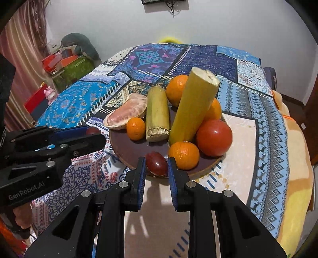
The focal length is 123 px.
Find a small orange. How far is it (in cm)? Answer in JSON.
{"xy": [183, 155], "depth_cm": 13.0}
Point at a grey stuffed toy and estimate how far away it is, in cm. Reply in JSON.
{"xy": [80, 43], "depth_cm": 95.9}
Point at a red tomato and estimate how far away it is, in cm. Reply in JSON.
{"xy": [214, 138], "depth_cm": 13.0}
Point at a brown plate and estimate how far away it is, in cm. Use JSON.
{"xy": [135, 151], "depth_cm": 17.6}
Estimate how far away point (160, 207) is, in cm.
13.1
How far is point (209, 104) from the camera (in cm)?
11.9
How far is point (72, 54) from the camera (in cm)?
99.1
